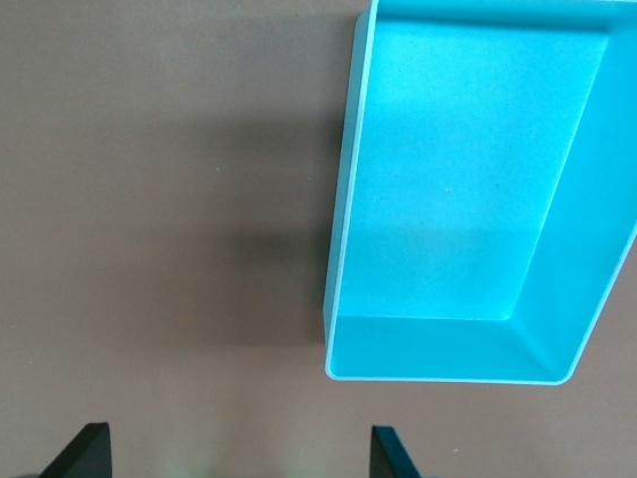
Depth estimate for the bin at pixel (345,229), please. (in m)

0.360

Left or right: which way must the jaws travel to line up with the bin at pixel (345,229)?

right

